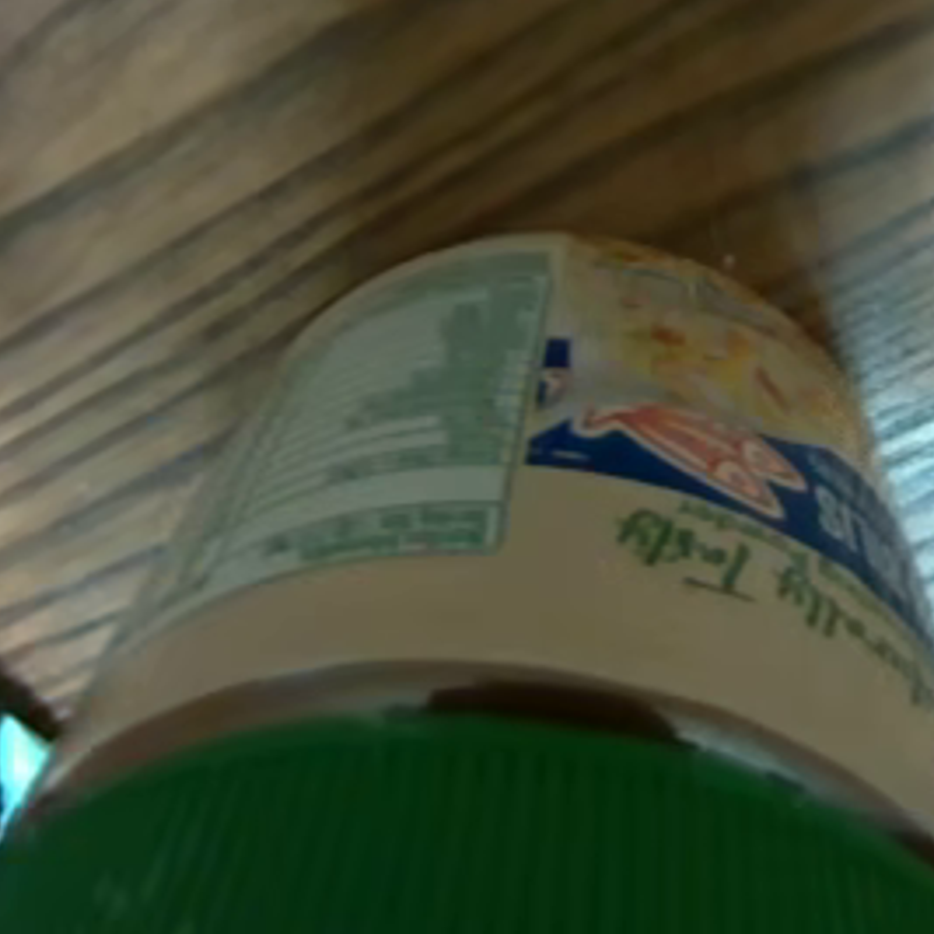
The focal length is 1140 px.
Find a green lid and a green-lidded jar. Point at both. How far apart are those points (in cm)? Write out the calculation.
Green lid: pixel (421, 827), depth ≈ 4.8 cm
Green-lidded jar: pixel (519, 701), depth ≈ 5.4 cm
Difference in the image plane ≈ 0.5 cm
Depth difference = 5.4 - 4.8 = 0.6 cm
Total distance = √(difference in the image plane² + depth difference²) = √(0.5² + 0.6²) = 0.8 cm
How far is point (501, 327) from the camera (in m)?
0.087
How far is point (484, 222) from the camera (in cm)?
11.1
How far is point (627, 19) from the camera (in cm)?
10.1
